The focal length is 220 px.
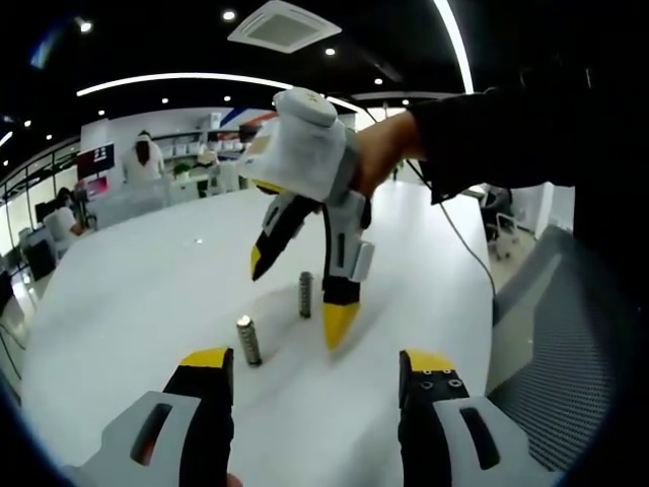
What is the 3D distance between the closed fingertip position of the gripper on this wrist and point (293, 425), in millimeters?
83

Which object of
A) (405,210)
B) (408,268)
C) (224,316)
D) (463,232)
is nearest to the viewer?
(224,316)

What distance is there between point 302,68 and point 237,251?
14.776 ft

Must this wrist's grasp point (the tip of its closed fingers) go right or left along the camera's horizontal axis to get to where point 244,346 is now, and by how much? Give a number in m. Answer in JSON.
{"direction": "left", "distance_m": 0.073}

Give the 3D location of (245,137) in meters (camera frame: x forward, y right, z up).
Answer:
(3.542, -1.469, 2.199)

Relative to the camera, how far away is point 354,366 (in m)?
0.186

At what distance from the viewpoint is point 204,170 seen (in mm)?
2586

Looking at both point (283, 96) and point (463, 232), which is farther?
point (463, 232)

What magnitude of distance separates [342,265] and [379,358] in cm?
10.8

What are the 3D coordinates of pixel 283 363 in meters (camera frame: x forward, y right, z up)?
(0.187, -0.038, -0.109)

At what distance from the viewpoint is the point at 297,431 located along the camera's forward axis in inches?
4.82

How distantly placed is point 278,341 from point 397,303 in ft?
0.537

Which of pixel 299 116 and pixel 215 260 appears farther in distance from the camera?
pixel 215 260

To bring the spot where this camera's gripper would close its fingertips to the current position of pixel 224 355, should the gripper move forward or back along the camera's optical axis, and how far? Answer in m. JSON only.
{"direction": "back", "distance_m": 0.021}

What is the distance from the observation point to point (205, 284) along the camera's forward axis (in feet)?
0.987

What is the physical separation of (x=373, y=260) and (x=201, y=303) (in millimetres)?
301

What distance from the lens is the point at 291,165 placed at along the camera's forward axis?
0.133 meters

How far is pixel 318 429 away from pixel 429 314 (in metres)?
0.202

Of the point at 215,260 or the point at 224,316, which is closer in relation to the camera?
the point at 224,316

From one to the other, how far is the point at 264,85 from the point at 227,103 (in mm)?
906

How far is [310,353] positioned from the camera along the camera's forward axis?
20.1cm

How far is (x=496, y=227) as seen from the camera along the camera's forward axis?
2319mm

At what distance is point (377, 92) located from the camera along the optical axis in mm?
3771

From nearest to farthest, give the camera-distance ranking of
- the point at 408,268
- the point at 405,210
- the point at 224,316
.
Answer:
the point at 224,316, the point at 408,268, the point at 405,210

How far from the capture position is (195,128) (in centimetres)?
348.7

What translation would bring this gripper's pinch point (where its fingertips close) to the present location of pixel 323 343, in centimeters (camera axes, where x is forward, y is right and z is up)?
(9.9, -0.2, -3.9)

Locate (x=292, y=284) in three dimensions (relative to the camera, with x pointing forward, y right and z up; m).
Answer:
(0.315, -0.044, -0.049)
